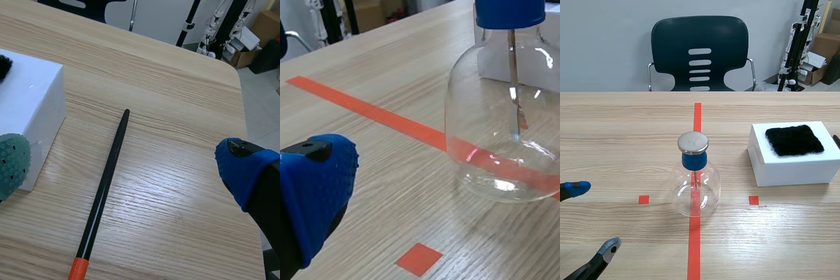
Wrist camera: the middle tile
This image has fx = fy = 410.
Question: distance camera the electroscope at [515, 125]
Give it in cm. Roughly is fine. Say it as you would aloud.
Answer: twenty-three centimetres

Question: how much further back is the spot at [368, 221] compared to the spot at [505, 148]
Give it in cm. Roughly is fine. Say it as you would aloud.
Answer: four centimetres

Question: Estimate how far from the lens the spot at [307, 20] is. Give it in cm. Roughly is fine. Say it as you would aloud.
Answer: one hundred ninety-nine centimetres

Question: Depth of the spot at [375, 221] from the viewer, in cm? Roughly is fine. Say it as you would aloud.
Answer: twenty-seven centimetres

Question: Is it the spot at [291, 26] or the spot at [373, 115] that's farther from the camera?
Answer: the spot at [291, 26]

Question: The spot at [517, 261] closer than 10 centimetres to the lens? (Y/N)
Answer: N

